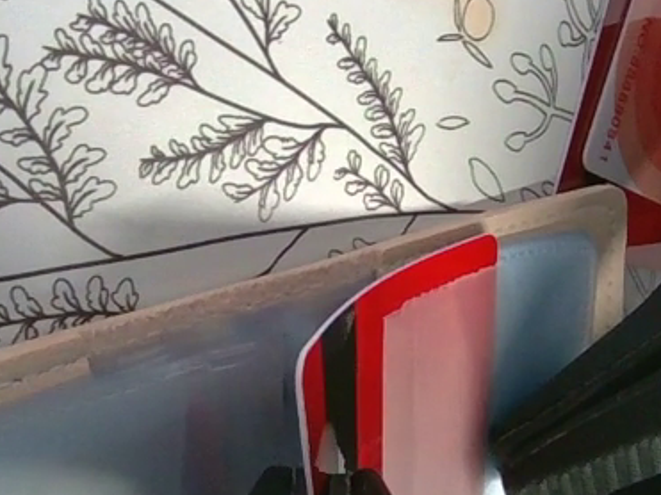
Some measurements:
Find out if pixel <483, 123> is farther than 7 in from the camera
No

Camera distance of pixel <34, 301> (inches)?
Around 3.3 in

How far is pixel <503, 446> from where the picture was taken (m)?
Around 0.132 m

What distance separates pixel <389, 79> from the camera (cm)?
Around 10.7 cm

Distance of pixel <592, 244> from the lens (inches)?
Around 5.6 in

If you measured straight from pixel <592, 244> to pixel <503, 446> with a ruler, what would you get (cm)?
Around 4.0 cm

